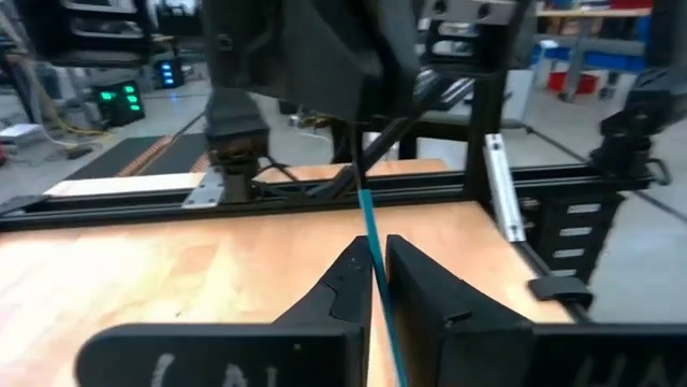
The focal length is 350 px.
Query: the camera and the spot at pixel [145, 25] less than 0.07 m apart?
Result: No
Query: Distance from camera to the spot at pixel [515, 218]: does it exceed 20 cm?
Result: Yes
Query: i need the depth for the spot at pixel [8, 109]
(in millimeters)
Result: 3561 mm
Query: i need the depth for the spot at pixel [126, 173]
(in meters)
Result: 2.819 m
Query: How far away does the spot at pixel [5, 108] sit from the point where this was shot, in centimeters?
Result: 355.3 cm
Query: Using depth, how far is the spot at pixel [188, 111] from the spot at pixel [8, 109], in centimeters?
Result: 174.6 cm
